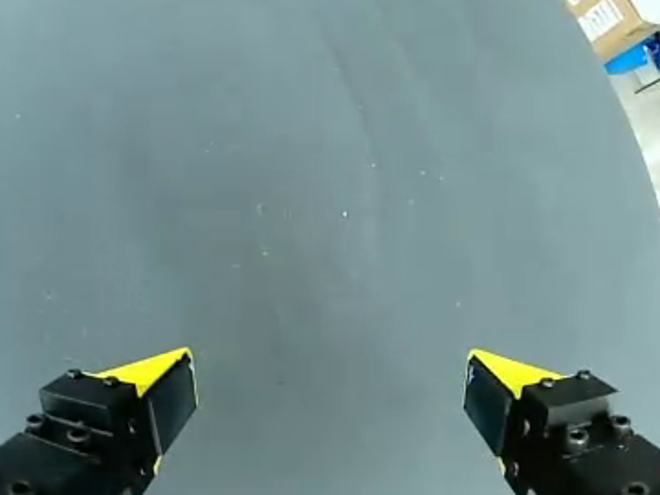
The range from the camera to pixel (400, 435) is 0.22 meters.
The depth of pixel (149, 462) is 0.08 meters.
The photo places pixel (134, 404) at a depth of 0.07 meters.
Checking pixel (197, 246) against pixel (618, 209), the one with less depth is pixel (197, 246).
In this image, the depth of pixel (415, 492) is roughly 0.22 meters.
